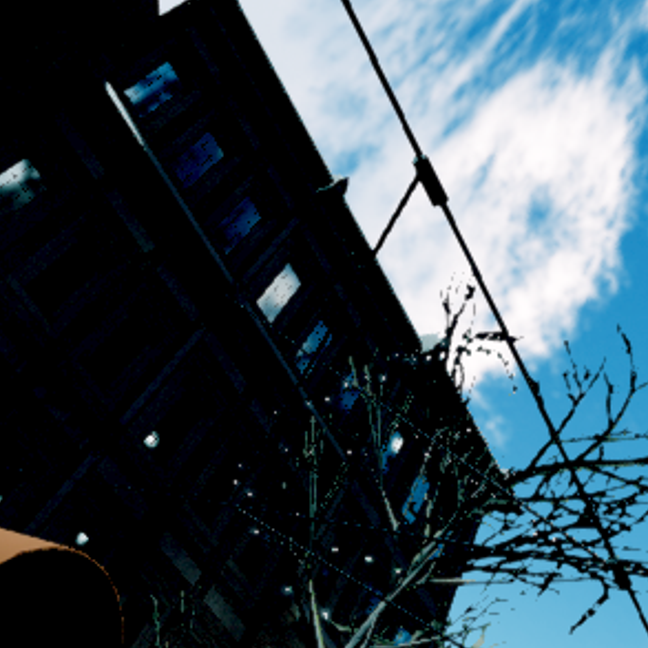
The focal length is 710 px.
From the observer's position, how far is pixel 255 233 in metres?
15.0

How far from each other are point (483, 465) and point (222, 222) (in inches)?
411

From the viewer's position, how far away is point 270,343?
14.7 metres

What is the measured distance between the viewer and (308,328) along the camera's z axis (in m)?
16.2

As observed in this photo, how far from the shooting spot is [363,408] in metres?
17.6

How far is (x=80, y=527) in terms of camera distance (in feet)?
38.7

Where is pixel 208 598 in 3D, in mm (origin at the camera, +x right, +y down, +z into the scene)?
(-2090, 4744, 13629)

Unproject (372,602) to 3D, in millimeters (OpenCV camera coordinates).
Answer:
(1035, 5991, 17012)

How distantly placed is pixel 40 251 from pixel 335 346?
7.51m

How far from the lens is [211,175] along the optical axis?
46.1 ft

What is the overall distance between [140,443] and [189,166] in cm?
523

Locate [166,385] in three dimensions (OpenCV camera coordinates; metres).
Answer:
(-2.88, 1.02, 13.15)

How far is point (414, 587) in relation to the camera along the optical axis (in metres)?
10.0

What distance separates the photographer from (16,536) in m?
7.50

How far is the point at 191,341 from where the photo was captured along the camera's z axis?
1338 centimetres
